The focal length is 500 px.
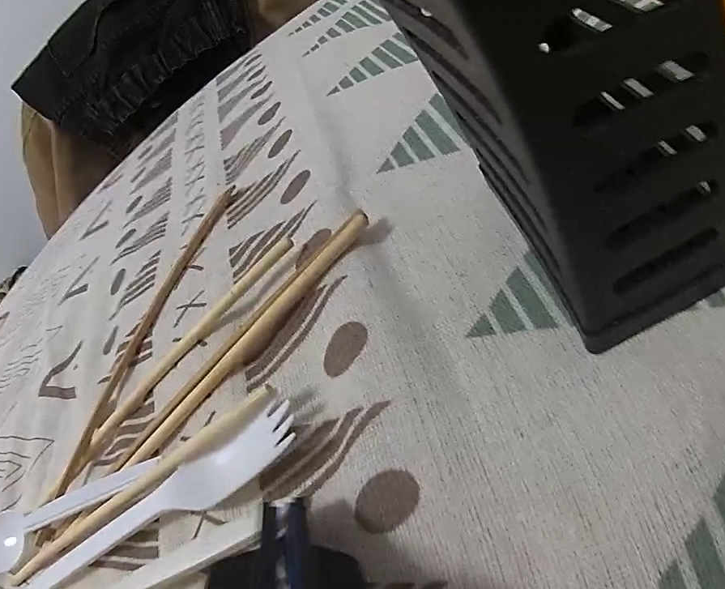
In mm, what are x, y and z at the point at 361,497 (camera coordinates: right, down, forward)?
(1, 50, 116)

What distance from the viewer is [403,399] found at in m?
0.126

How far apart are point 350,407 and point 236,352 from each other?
52mm

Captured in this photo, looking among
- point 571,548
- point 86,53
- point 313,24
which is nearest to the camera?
point 571,548

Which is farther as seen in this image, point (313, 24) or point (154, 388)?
point (313, 24)

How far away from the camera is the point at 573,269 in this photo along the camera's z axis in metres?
0.090

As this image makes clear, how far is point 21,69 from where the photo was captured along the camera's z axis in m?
1.224

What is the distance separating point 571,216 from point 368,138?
0.138 m

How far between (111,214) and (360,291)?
0.286 meters

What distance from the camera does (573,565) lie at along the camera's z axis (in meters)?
0.083

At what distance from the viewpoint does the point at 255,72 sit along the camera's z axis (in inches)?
13.83

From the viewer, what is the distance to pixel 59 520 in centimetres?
16.9

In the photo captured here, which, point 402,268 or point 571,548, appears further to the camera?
point 402,268

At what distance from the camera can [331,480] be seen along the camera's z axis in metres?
0.123

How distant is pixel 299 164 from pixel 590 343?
156 mm

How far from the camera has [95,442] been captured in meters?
0.187

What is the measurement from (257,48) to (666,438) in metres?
0.430

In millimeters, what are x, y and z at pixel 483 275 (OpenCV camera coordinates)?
(34, -6, 138)

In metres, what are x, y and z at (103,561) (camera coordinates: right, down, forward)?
(-0.097, 0.099, 0.150)

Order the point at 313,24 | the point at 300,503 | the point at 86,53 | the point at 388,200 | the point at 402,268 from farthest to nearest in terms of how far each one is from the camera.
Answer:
the point at 86,53
the point at 313,24
the point at 388,200
the point at 402,268
the point at 300,503

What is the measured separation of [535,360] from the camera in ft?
0.379

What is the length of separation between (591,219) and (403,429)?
0.228 ft

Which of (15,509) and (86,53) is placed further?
(86,53)
